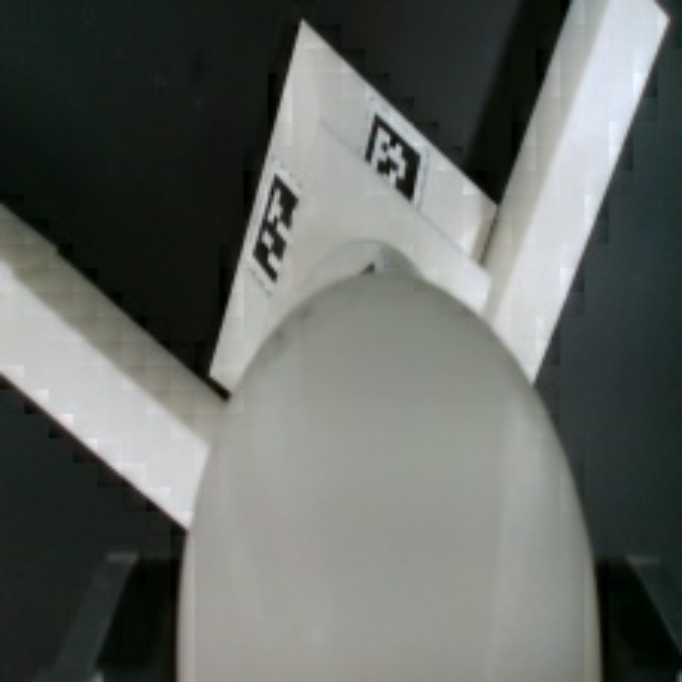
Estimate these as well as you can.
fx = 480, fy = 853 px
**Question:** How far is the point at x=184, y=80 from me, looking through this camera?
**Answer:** Roughly 18.3 centimeters from the viewpoint.

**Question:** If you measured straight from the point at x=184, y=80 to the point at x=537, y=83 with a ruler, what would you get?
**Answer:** I get 13.7 centimeters.

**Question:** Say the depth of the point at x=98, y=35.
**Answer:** Close to 17.9 centimeters.

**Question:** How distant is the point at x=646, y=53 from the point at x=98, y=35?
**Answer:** About 19.3 centimeters, straight-line.

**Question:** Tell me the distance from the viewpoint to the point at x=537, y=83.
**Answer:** Maybe 19.0 centimeters.

